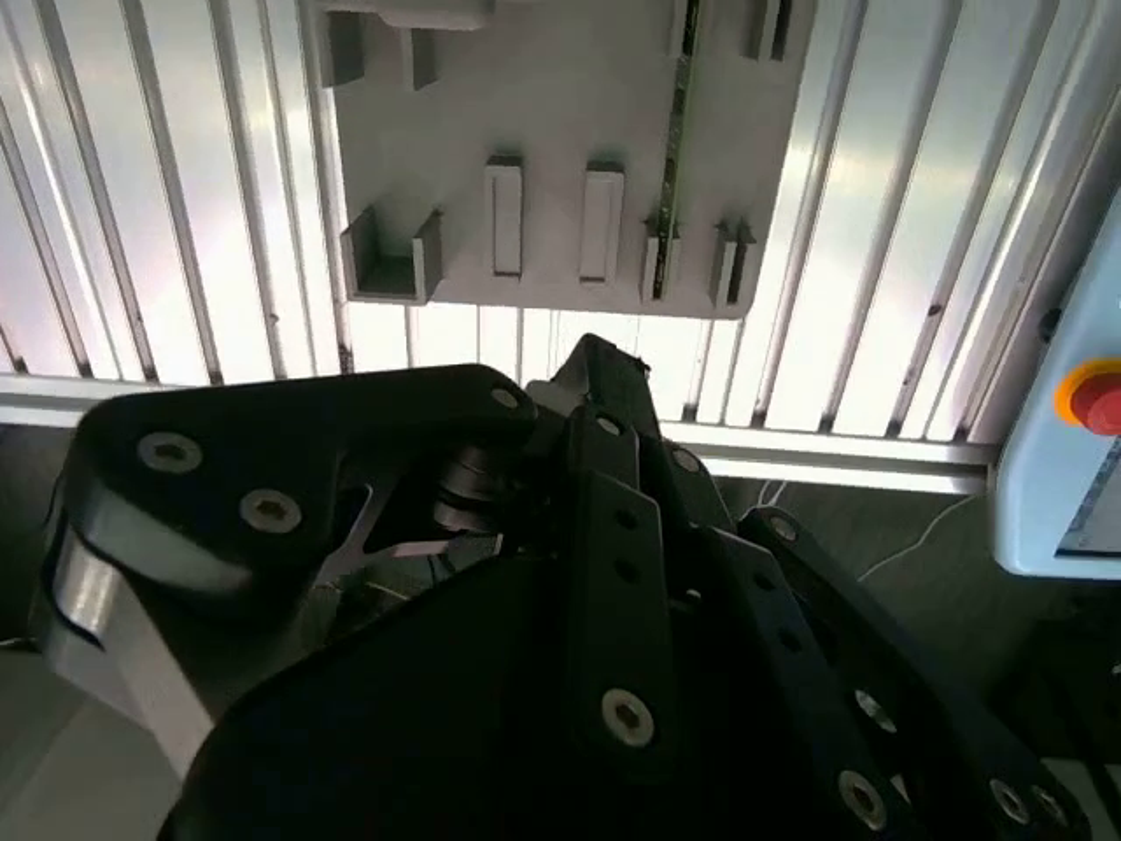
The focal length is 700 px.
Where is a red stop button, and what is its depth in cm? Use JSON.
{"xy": [1095, 402], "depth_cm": 32.1}
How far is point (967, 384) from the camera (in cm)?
38.5
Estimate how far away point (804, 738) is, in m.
0.071
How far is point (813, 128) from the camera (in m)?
0.320
